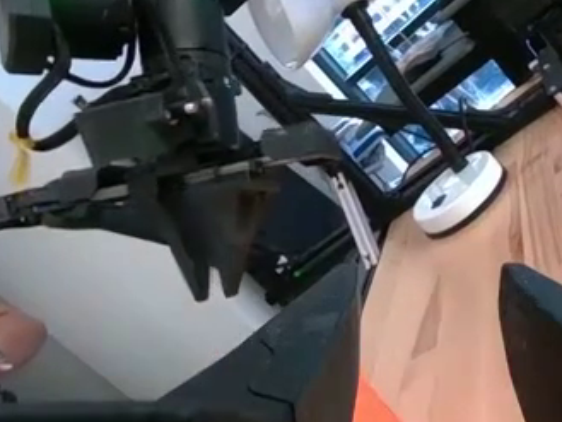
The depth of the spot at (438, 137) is 26.4 in.
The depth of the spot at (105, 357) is 58.3 in.
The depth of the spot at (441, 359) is 17.9 in.
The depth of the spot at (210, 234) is 14.3 in.
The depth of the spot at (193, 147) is 13.8 in.
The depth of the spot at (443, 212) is 24.6 in.
